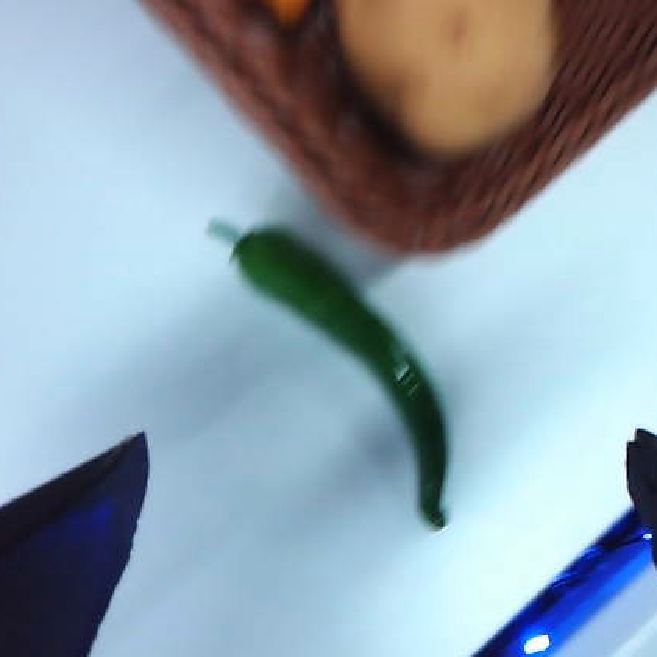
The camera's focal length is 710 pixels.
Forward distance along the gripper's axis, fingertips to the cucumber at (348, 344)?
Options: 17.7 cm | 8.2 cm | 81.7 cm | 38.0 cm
17.7 cm
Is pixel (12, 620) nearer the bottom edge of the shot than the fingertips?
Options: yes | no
yes
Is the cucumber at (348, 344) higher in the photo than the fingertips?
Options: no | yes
yes
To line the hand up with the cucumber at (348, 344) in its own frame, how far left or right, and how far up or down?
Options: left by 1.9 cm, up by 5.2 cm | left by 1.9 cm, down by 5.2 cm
left by 1.9 cm, down by 5.2 cm
